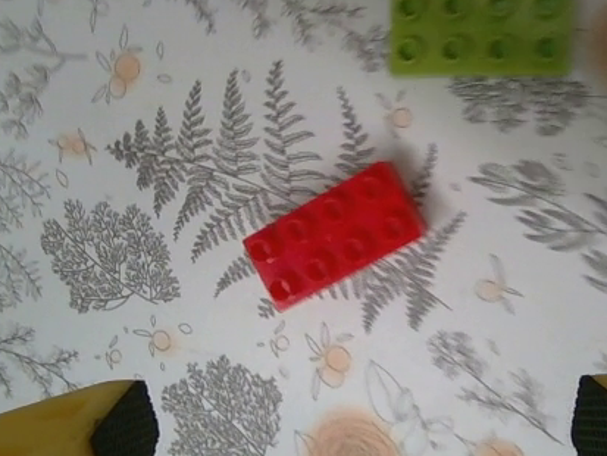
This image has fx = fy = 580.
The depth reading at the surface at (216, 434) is 26 cm.
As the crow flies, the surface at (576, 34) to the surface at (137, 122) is 18 cm.
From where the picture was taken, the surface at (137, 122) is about 26 cm away.
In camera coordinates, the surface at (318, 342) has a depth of 24 cm.
